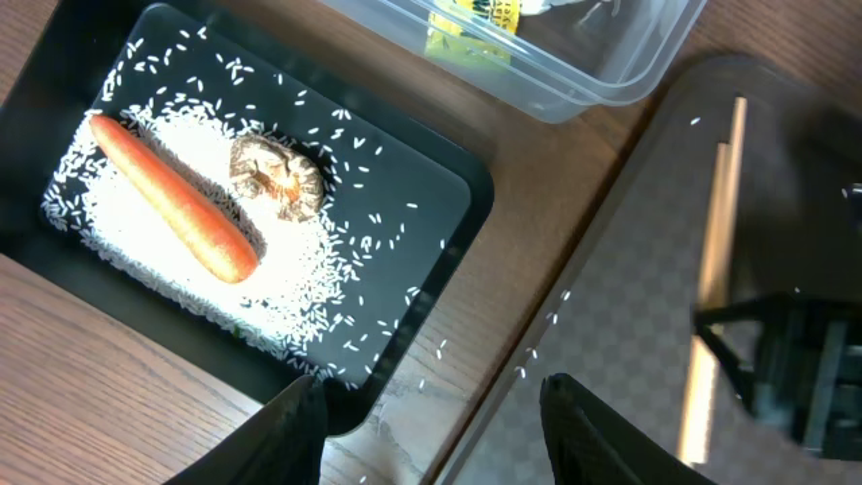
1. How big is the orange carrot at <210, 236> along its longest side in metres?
0.138
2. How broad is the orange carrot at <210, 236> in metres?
0.024
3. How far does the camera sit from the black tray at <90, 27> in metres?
0.266
